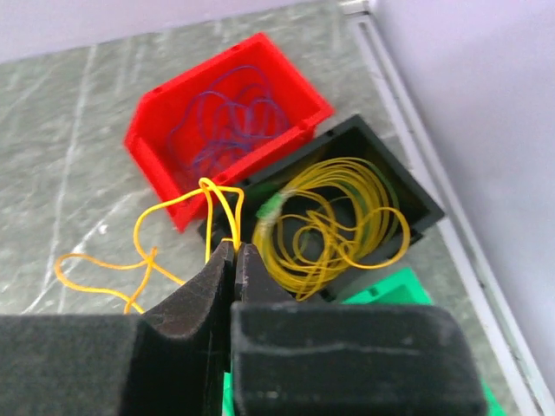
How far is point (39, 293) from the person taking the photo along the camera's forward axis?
1.168 feet

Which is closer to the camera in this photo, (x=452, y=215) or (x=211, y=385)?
(x=211, y=385)

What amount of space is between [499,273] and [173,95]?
1.281 ft

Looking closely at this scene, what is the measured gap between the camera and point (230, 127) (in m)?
0.411

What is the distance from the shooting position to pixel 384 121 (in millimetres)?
442

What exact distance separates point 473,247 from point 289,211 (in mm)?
203

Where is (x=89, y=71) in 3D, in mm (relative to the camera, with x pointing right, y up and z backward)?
(-234, 170, -451)

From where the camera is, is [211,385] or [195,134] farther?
[195,134]

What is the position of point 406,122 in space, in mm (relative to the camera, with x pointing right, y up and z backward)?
(156, 104, -467)

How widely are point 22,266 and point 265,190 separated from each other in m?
0.261

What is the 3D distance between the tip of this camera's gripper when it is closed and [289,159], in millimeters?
195

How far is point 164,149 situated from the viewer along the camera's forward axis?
40.2 cm

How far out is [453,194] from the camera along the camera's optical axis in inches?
17.21

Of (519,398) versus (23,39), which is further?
(23,39)

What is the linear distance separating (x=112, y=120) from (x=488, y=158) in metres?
0.413

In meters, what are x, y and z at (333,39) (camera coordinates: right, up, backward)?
(0.071, 0.215, -0.483)

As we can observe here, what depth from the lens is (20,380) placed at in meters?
0.029

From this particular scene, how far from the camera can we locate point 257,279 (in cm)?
10.3

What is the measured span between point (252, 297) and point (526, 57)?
13.73 inches

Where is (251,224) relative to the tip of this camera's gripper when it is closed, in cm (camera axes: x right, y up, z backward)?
(-1.0, 0.3, -21.4)

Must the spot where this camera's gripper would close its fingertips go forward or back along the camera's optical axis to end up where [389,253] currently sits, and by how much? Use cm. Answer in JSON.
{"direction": "forward", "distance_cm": 15.9}

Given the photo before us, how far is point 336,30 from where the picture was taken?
488mm

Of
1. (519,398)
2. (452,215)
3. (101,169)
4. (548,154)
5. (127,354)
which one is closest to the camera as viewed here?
(127,354)

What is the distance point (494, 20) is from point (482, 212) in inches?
7.56

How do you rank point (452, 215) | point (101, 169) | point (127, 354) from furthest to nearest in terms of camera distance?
point (452, 215)
point (101, 169)
point (127, 354)

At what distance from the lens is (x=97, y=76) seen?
44.9cm

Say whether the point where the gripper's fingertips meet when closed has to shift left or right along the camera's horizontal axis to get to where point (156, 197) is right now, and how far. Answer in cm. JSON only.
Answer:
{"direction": "left", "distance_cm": 11.5}
